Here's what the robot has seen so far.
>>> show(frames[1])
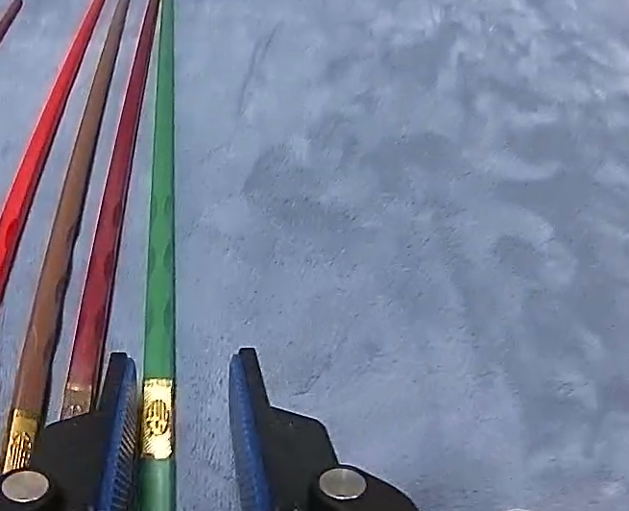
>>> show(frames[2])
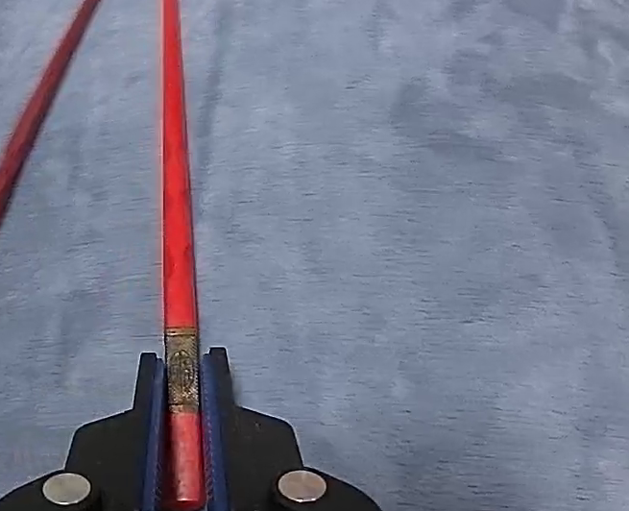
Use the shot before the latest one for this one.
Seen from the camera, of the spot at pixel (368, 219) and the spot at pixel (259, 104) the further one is the spot at pixel (259, 104).
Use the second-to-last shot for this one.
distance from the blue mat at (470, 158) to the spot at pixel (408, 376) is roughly 8.4 cm
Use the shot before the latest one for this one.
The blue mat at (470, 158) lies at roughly 19.5 cm from the camera.
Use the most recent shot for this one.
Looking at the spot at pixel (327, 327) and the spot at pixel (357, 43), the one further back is the spot at pixel (357, 43).
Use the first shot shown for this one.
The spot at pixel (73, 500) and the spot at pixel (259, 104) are 15.7 cm apart.
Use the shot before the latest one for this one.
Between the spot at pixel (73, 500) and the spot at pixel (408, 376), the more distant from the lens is the spot at pixel (408, 376).
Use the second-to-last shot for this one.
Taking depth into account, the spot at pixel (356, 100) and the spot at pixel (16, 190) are 12.0 cm apart.
